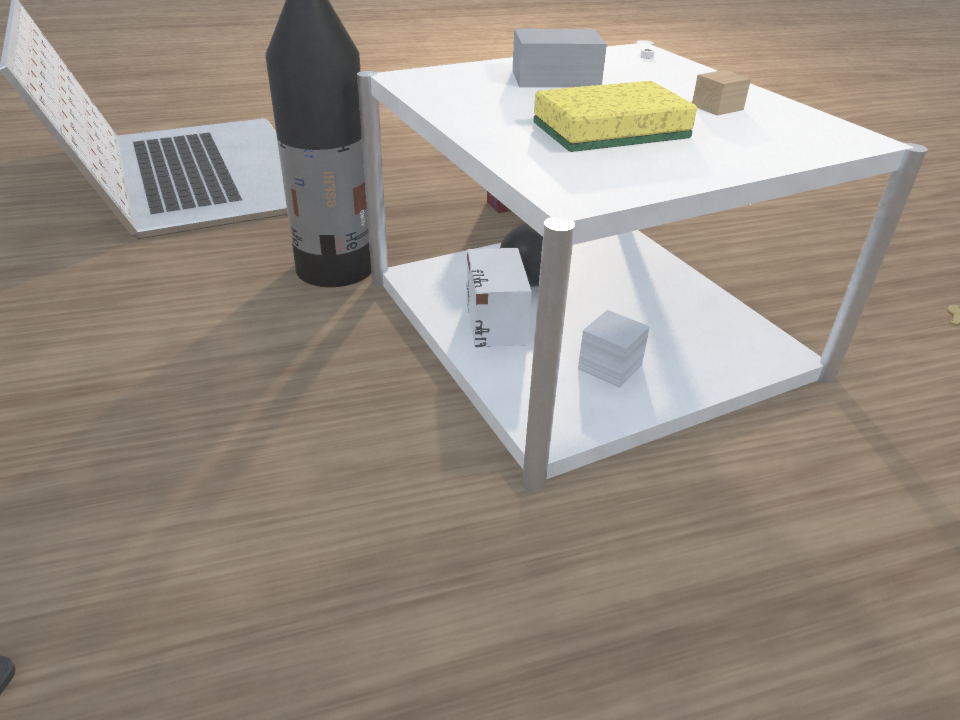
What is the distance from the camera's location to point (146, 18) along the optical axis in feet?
5.813

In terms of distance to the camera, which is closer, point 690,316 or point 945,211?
point 690,316

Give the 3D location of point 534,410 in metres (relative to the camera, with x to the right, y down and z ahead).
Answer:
(0.039, 0.036, 0.524)

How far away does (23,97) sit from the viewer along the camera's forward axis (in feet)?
2.471

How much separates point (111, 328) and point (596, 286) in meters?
0.497

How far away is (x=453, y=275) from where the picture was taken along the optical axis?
0.801m

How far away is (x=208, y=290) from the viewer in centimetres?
79.5

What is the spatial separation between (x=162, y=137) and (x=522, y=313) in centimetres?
74.4

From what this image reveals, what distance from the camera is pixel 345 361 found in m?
0.700

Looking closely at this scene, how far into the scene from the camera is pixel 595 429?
23.89 inches

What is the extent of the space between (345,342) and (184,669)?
1.141 ft

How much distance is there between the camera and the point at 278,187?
0.984 metres

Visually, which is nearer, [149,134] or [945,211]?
[945,211]

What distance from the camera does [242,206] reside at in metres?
0.935

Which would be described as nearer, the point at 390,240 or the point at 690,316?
the point at 690,316

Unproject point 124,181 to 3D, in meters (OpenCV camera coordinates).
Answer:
(-0.470, -0.236, 0.974)

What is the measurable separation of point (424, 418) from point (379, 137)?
0.925 feet
